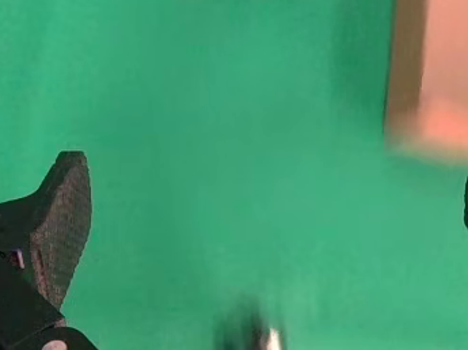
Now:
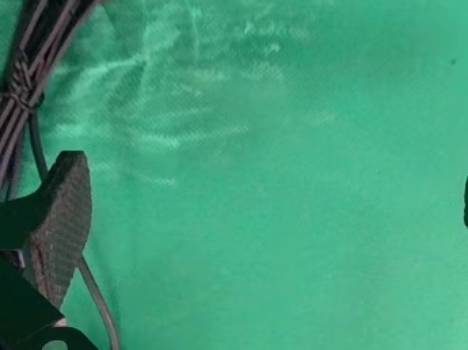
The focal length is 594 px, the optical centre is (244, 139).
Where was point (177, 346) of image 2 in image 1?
out of view
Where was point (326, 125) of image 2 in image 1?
out of view
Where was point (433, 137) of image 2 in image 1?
out of view
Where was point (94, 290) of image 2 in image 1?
out of view
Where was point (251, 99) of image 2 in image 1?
out of view
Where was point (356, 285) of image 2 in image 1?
out of view
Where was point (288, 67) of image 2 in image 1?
out of view
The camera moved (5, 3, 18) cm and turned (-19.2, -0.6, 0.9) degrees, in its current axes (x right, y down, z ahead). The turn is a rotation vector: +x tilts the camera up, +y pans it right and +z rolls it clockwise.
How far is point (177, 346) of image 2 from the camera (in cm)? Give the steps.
In image 1: out of view, so can't triangulate
Estimated depth ≈ 21.7 cm
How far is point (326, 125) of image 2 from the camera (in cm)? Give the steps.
In image 1: out of view, so can't triangulate
Estimated depth ≈ 21.2 cm
